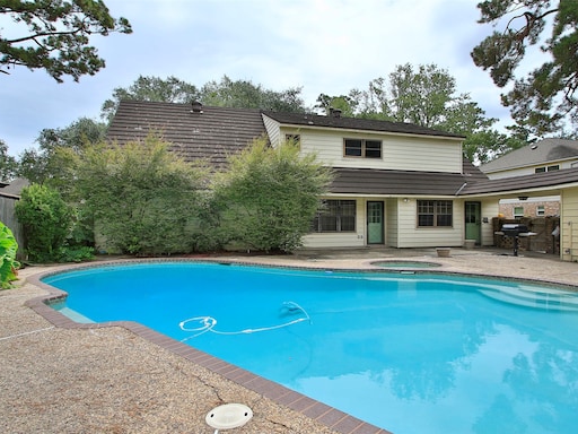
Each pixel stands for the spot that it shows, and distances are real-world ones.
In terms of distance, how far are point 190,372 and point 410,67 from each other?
33206mm

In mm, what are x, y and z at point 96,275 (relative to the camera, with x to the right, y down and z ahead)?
(-5179, 1565, 9652)

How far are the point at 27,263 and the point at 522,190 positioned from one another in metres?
15.7

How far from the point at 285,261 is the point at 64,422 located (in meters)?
8.36

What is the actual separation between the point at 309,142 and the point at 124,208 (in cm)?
758

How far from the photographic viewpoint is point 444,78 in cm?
2998

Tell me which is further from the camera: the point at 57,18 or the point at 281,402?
the point at 57,18

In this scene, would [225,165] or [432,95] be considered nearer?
[225,165]

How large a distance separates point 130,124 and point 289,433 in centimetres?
1563

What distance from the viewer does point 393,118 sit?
30659 millimetres

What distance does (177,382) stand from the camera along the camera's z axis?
9.52 feet

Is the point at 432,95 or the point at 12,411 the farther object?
the point at 432,95

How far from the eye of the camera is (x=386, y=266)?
33.3ft

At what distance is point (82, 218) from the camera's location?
12173mm

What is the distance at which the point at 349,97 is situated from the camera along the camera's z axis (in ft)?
106

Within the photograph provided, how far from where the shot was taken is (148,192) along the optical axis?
12.0 metres

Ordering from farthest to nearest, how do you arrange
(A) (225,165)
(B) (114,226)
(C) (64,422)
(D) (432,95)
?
(D) (432,95) → (A) (225,165) → (B) (114,226) → (C) (64,422)

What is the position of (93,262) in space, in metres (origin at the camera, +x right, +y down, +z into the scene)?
(-5.68, 1.33, 10.41)

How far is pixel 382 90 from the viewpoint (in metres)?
31.4

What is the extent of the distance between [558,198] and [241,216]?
19.6m

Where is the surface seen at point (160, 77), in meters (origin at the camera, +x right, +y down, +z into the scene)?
(-10.24, -11.22, 28.41)

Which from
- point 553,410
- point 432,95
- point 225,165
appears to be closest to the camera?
point 553,410

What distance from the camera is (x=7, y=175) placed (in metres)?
37.0
